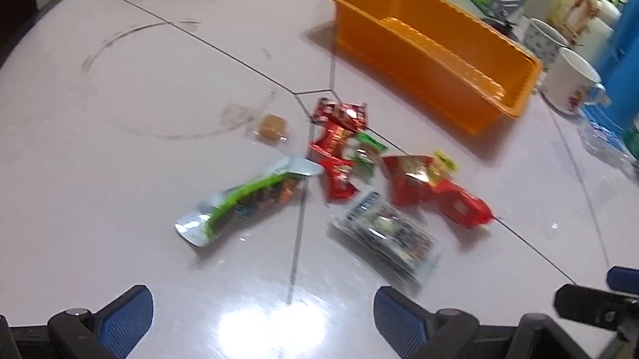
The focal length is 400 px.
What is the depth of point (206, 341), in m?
0.249
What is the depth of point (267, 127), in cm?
35.5
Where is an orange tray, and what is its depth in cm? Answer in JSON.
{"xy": [455, 75], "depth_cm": 37.1}
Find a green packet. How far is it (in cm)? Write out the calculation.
Position in the image: (275, 183)
Opposite edges: (181, 235), (315, 163)
Size in pixels = sqrt((315 - 181)^2 + (235 - 163)^2) = 152 px
True size: about 11.9 cm
Distance = focal length * true size / size in pixels = 400 * 11.9 / 152 = 31.3 cm
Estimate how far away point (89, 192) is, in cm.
30.3
